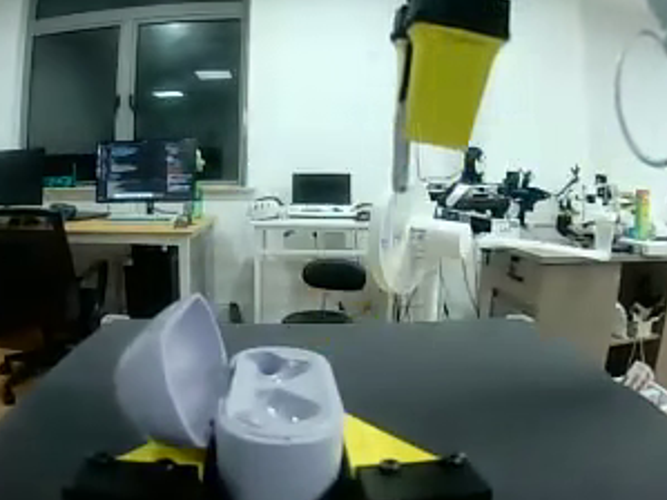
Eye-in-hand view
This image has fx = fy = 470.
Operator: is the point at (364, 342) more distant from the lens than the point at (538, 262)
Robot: no
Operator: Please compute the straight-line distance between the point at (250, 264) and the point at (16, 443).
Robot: roughly 7.7 ft
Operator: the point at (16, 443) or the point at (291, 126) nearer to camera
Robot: the point at (16, 443)
